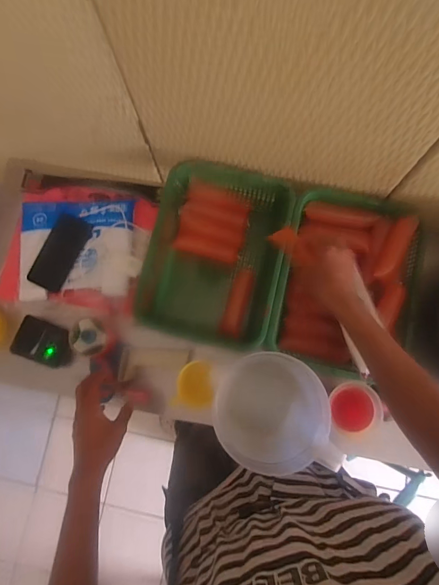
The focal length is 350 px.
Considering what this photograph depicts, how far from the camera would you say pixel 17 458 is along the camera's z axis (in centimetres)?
175.3

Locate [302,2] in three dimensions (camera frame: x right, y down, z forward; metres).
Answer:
(0.092, -0.317, 0.381)

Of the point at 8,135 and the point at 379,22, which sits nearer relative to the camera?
the point at 379,22

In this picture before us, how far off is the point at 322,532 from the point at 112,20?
2.268 feet

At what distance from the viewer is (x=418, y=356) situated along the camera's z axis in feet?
2.592

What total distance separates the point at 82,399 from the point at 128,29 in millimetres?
551

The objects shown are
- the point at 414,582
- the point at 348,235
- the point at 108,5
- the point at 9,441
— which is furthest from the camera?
the point at 9,441

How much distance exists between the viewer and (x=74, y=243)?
2.499 ft

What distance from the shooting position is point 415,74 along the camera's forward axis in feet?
1.376

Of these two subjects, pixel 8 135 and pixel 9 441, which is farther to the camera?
pixel 9 441

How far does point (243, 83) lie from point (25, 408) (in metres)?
1.902

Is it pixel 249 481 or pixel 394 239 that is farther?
pixel 394 239

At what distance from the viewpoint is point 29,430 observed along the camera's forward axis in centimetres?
180.8

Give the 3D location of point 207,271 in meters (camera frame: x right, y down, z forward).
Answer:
(-0.026, -0.046, 0.760)

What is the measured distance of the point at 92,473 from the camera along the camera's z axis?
20.15 inches

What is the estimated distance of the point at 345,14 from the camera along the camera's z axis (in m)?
0.379

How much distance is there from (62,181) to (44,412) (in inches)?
58.27

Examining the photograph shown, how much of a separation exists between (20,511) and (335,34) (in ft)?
7.143

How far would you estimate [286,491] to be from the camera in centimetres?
51.3

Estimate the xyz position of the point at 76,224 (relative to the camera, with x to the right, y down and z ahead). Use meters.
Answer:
(-0.308, -0.147, 0.762)

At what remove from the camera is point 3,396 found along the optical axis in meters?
1.781

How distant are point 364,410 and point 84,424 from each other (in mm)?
466

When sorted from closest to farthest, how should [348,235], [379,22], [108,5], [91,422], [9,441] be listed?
[379,22] < [108,5] < [91,422] < [348,235] < [9,441]
